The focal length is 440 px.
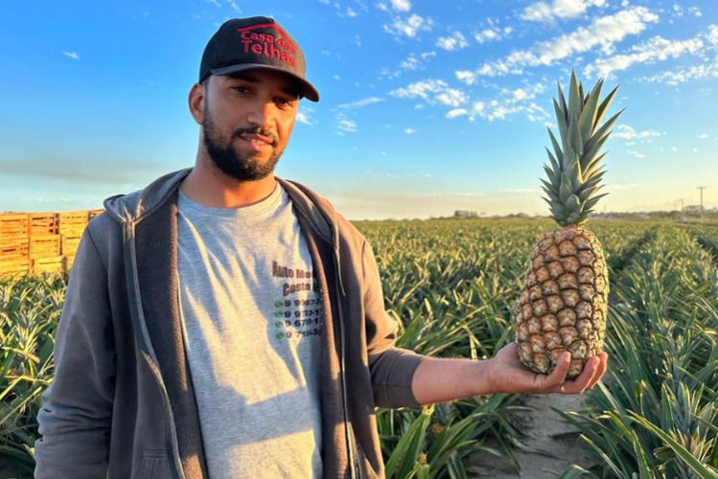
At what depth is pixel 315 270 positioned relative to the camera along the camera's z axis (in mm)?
1707

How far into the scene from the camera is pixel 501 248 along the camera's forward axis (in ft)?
42.7

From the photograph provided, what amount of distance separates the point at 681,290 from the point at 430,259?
13.7 ft

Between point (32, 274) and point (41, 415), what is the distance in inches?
401

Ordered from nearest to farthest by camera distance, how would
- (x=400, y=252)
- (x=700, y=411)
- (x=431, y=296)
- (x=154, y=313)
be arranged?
1. (x=154, y=313)
2. (x=700, y=411)
3. (x=431, y=296)
4. (x=400, y=252)

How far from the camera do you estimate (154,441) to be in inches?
55.3

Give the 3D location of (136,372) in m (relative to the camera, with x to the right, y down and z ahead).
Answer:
(-0.75, 0.45, 1.50)

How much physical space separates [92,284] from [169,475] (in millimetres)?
662

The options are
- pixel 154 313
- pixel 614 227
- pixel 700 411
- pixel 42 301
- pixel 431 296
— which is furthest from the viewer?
pixel 614 227

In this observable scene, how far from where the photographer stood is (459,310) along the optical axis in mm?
5598

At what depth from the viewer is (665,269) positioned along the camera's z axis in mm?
8570

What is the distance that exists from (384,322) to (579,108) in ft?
3.96

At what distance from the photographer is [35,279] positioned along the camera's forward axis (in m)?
7.62

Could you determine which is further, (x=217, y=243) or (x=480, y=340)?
(x=480, y=340)

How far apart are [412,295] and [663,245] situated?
39.8 ft

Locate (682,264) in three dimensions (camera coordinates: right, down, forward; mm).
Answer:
(6334, 498, 8641)

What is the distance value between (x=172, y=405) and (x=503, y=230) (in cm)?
2754

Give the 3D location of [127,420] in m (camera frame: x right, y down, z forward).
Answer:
(-0.78, 0.61, 1.49)

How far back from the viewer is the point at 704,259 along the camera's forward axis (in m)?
10.5

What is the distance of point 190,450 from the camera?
1.41 meters

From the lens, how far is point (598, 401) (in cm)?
348

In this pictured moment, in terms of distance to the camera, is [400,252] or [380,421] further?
[400,252]

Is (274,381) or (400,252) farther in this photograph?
(400,252)
